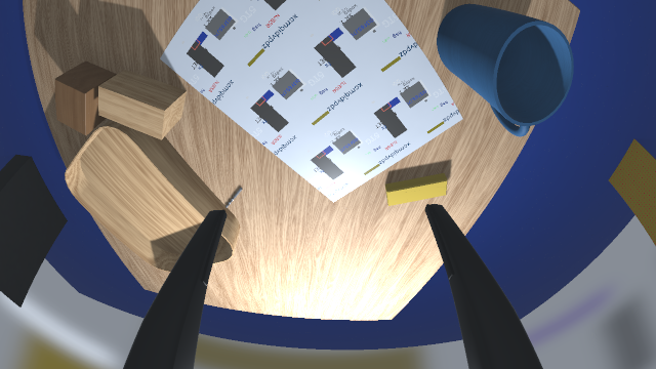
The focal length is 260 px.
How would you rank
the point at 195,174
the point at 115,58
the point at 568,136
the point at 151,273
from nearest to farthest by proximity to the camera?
1. the point at 115,58
2. the point at 195,174
3. the point at 151,273
4. the point at 568,136

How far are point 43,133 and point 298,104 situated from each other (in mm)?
2237

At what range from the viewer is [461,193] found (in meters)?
0.367

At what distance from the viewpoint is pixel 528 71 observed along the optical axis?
0.185 m

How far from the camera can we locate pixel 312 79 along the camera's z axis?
10.18 inches

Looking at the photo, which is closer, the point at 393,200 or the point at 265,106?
the point at 265,106

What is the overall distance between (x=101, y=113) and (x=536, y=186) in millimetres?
2111

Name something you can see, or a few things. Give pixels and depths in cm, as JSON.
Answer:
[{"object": "block", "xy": [416, 189], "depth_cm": 33.8}, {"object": "tray", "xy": [146, 195], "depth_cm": 36.4}, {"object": "mug", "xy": [522, 65], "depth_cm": 19.3}]

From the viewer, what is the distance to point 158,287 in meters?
0.611

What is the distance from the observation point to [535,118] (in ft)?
0.543

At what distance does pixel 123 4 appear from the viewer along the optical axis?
17.9 centimetres

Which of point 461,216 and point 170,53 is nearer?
point 170,53

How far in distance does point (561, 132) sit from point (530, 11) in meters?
1.554

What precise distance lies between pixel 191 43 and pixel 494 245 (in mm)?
2363

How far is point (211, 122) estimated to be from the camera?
28.9 cm

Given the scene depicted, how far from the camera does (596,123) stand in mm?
1072

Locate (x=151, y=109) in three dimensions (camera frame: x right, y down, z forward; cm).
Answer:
(-17.9, -7.6, 21.7)

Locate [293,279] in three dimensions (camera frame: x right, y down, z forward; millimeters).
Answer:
(-73, 200, 527)
